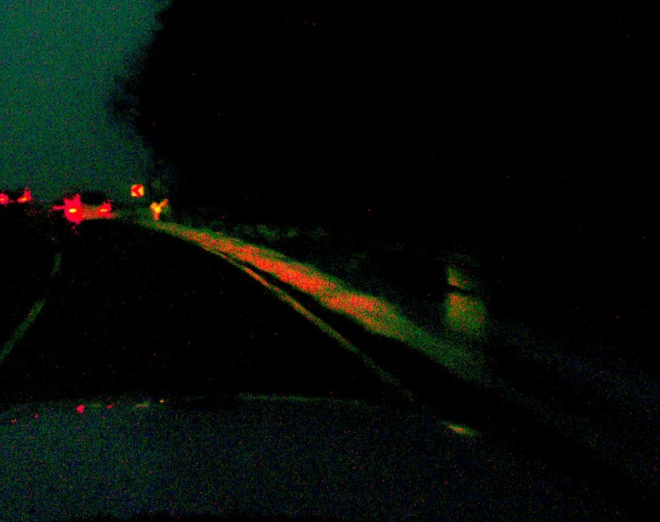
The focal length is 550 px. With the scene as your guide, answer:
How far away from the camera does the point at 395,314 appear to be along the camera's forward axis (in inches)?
249

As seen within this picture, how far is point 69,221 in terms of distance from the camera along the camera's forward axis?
18711mm

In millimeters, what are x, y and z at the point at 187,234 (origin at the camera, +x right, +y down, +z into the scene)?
(-4027, -701, 15510)

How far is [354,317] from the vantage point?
6.39 metres

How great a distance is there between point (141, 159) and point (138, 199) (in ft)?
5.99

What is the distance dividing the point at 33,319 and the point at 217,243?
22.8ft

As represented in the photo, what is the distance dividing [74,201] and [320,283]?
1446cm

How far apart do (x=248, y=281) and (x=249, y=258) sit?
200 cm

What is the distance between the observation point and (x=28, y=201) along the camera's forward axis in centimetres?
2792

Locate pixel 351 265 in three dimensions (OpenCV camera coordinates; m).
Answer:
(0.41, 0.09, 12.16)

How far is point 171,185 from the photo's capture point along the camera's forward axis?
24.2 metres

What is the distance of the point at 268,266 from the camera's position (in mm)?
9573

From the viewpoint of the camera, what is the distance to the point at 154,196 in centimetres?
2059

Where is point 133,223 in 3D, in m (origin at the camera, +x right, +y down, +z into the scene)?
(-7.62, -1.34, 20.69)

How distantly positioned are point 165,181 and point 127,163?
6.47ft

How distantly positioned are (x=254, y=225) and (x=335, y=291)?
12646 mm

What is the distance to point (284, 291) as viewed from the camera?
7732mm

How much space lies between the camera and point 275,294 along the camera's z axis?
7871 mm
